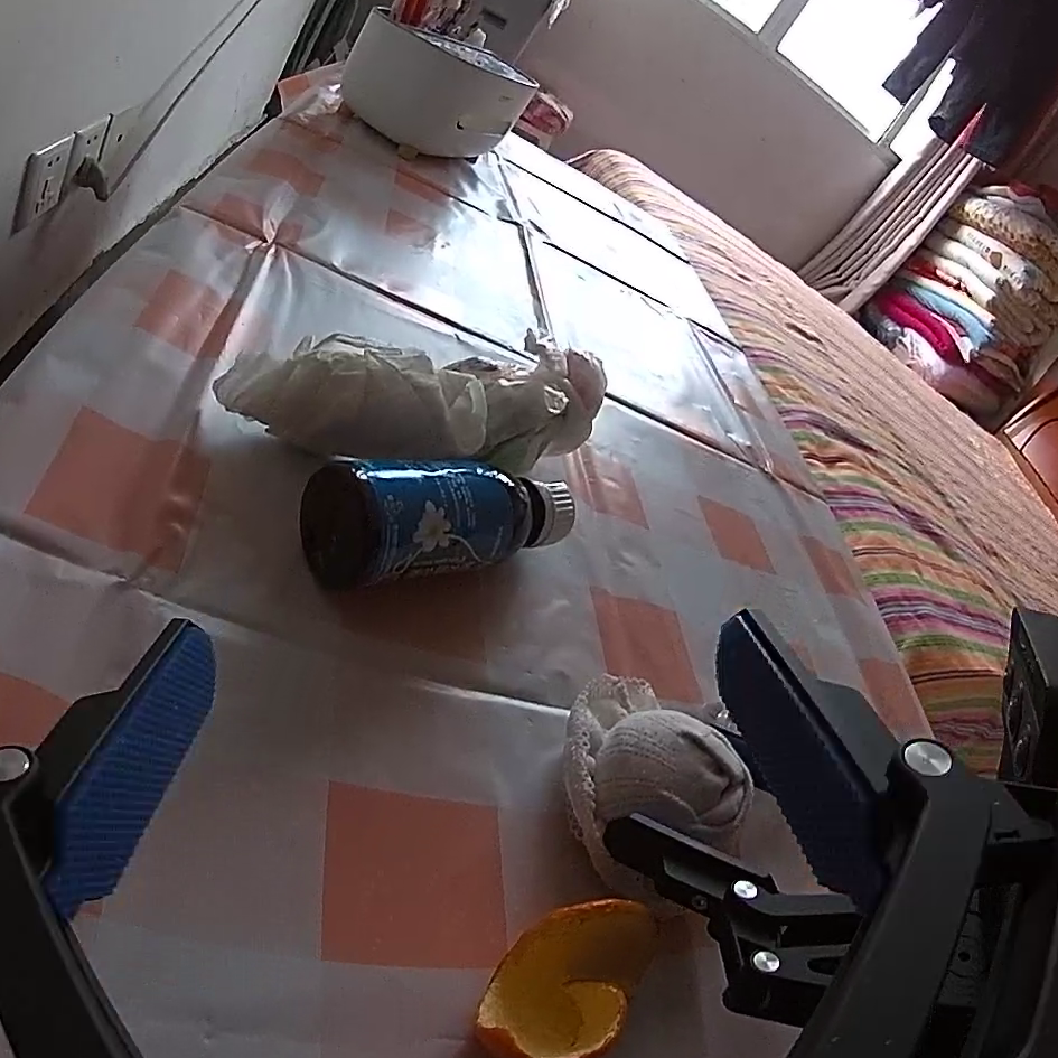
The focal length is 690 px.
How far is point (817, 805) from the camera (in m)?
0.073
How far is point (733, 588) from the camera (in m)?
0.367
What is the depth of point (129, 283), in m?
0.291
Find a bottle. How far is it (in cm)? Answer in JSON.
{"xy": [422, 523], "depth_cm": 22.3}
